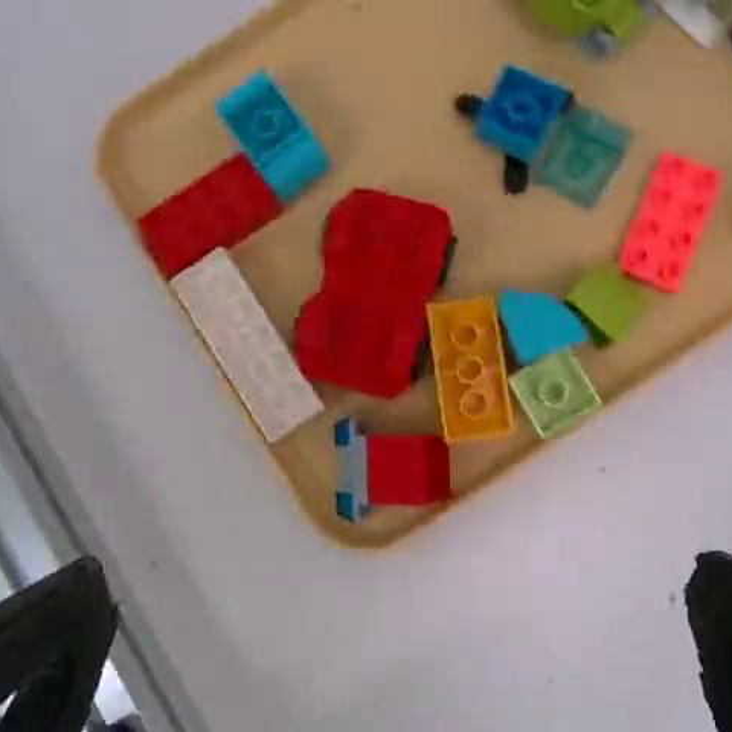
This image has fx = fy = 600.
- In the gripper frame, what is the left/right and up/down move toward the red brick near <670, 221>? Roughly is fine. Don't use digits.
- five inches right; zero inches up
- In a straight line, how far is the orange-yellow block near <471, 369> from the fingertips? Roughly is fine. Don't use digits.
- eight inches
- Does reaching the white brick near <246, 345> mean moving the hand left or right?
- left
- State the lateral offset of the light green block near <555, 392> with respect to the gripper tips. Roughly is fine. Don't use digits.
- three inches right
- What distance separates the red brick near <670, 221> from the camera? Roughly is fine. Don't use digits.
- eleven inches
